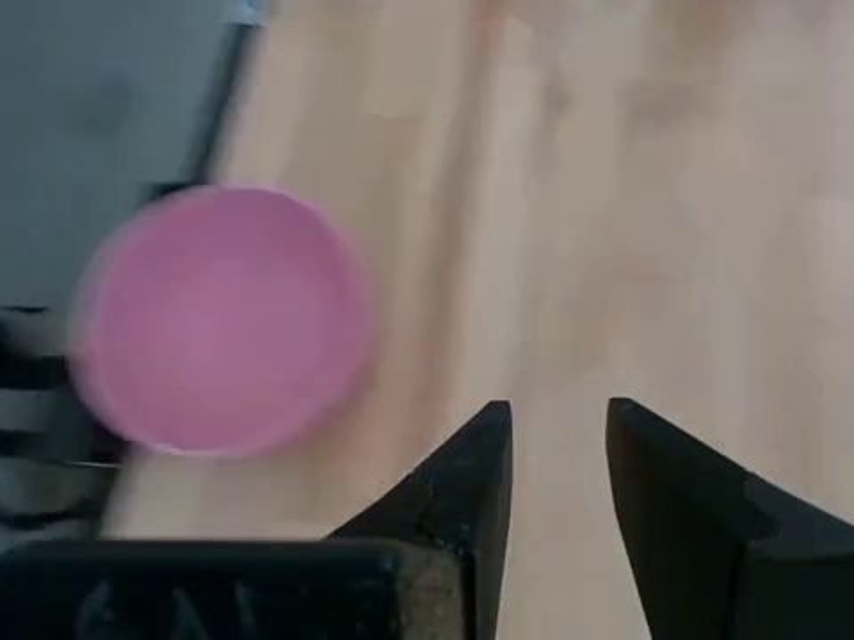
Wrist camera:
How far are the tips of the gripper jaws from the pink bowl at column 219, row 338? The gap is 307 millimetres.
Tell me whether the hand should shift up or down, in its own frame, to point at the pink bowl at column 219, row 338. Go down.
